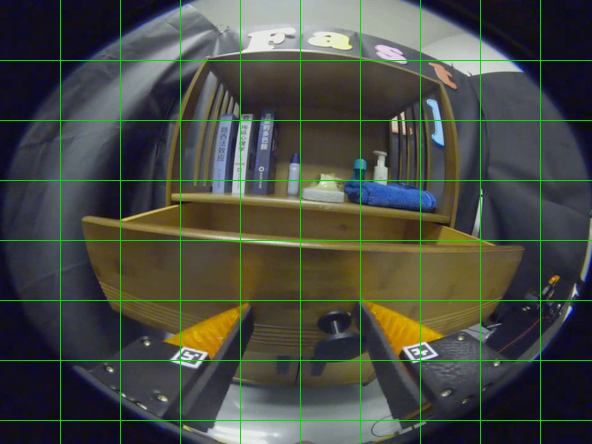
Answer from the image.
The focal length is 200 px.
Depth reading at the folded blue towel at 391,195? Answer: ~358 millimetres.
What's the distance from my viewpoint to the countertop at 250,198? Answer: ~315 millimetres.
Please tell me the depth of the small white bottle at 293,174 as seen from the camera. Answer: ~551 millimetres.
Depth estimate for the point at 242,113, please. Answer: ~608 millimetres.
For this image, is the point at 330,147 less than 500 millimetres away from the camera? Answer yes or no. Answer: No.
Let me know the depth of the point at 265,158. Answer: ~480 millimetres.
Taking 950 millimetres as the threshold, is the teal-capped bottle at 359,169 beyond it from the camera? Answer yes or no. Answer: No.
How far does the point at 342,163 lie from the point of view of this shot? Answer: ~637 millimetres.
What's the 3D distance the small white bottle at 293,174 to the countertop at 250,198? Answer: ~268 millimetres.
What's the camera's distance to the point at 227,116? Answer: ~452 millimetres.
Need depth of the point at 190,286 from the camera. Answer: ~136 millimetres.
